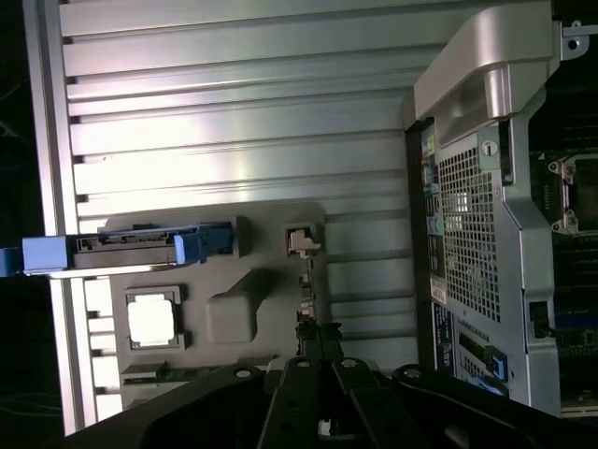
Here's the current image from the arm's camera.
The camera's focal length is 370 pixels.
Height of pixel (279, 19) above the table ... 0.0 centimeters
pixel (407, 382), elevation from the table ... 26.4 centimeters
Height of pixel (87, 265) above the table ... 15.4 centimeters
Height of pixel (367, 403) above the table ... 28.0 centimeters
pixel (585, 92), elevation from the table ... 1.6 centimeters
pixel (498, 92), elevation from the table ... 15.6 centimeters
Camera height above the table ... 36.3 centimeters
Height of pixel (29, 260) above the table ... 16.0 centimeters
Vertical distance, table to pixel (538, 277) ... 16.4 centimeters
